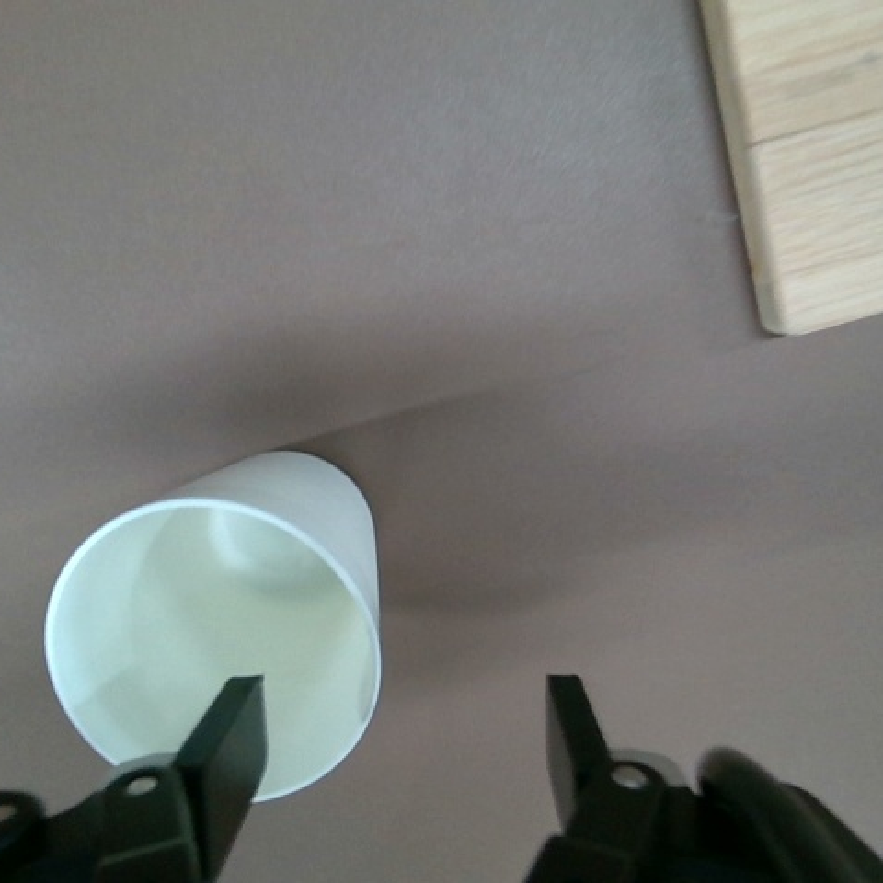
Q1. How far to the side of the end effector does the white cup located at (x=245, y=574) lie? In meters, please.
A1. left by 0.055

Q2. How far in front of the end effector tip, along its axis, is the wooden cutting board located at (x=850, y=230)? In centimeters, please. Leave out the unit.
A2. 4.8

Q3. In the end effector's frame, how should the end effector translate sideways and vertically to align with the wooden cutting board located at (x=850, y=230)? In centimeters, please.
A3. right by 12.5, then up by 11.5

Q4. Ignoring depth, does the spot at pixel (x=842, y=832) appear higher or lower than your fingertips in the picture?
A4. Lower.

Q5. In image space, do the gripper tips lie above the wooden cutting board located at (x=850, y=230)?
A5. No.

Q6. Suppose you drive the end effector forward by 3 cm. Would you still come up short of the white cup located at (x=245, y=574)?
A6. Yes.

